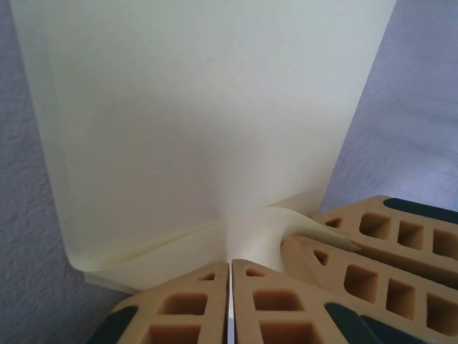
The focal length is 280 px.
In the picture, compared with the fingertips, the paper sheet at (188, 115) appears higher.
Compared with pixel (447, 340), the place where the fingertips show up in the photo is higher.
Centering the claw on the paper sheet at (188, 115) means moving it 0.9 cm left and 5.5 cm up.
